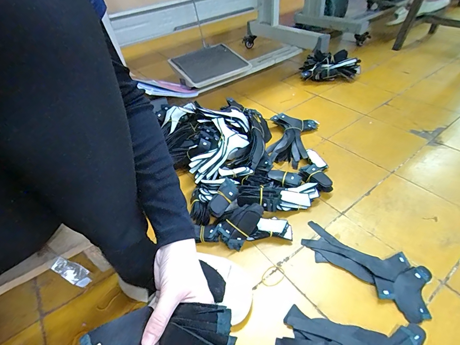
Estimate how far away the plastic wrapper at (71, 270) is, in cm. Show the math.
Edges: (56, 260), (89, 283)
True size ≈ 7.0 cm
Size in pixels = √((89 − 56)² + (283 − 260)²) = 40 px
Focal length ≈ 260 px
Depth = focal length × true size / size in pixels = 260 × 7.0 / 40 = 45.5 cm
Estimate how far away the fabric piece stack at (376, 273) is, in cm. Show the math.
Edges: (304, 238), (429, 319)
True size ≈ 28.2 cm
Size in pixels = √((429 − 304)² + (319 − 238)²) = 149 px
Depth = focal length × true size / size in pixels = 260 × 28.2 / 149 = 49.2 cm
